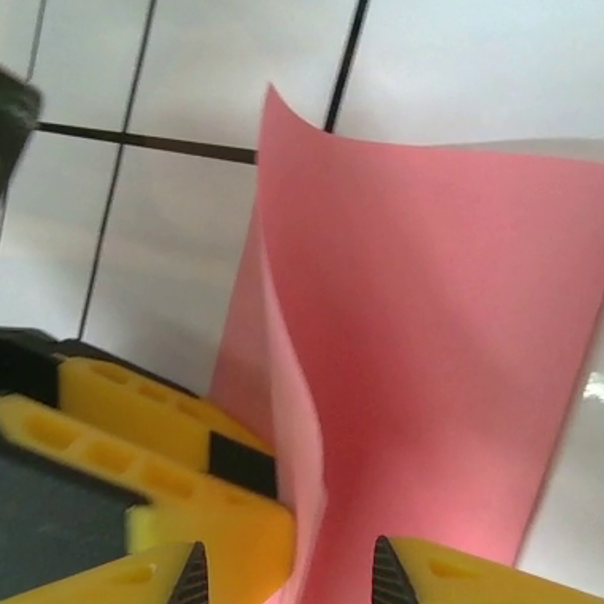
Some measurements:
> left/right distance from the fingertips to the pink paper at pixel column 417, row 294
right: 1.1 inches
> How far is the pink paper at pixel column 417, row 294 from the tool's pointing line, up or down, in the wrist camera image?
up: 0.9 inches
> How far must the end effector move forward until its tips are level with the pink paper at pixel column 417, row 294?
2.2 inches
